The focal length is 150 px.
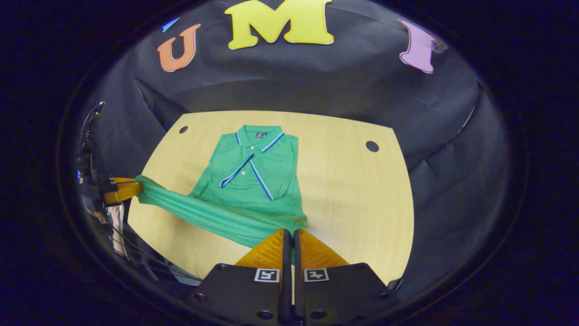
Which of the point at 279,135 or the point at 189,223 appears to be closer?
the point at 189,223

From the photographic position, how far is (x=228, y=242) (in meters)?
0.305

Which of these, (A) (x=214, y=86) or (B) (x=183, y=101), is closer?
(A) (x=214, y=86)

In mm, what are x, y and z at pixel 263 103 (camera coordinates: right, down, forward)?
(-113, -311, 554)

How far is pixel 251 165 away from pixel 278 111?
32.1cm

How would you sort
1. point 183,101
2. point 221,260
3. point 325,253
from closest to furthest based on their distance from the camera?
point 325,253
point 221,260
point 183,101

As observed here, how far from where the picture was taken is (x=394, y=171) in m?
0.412

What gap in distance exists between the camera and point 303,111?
1.869 feet

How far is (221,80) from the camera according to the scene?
44.0 cm

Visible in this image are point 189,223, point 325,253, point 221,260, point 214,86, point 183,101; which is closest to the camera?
point 325,253

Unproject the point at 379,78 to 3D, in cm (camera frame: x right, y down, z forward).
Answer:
(30.4, -34.3, 32.8)

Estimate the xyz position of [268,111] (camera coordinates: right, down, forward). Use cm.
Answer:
(-9.9, -28.6, 60.0)

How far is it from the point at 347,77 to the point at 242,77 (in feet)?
1.251

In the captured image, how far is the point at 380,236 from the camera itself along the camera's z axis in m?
0.299

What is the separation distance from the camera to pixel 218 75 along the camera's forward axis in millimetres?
414

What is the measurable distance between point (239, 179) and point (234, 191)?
45 millimetres

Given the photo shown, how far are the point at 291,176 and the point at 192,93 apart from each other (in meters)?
0.659

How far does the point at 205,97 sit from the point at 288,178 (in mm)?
590

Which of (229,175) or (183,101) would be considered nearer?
(229,175)

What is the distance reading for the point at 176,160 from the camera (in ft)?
1.507

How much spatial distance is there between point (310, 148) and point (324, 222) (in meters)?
0.271

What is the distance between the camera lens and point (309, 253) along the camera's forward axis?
93 mm

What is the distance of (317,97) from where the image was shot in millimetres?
485
